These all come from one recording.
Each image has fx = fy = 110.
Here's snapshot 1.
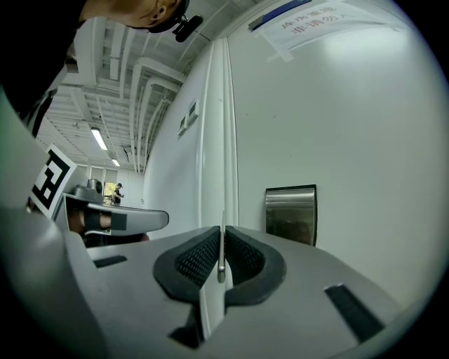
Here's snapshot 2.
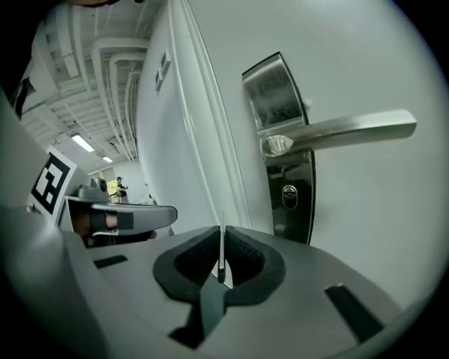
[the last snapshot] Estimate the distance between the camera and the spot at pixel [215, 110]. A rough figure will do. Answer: 20 cm or so.
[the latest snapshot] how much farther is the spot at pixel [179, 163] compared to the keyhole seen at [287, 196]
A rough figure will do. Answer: Looks like 27 cm.
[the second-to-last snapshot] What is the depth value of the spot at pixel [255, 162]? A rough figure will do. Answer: It's roughly 18 cm from the lens.
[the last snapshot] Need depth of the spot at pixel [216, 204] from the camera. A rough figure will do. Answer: Estimated at 27 cm.
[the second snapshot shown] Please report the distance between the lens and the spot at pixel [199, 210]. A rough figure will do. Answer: Its depth is about 40 cm.
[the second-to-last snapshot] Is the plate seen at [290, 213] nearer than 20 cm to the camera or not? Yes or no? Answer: Yes.
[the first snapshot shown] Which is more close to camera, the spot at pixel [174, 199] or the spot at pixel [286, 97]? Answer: The spot at pixel [286, 97] sits closer.
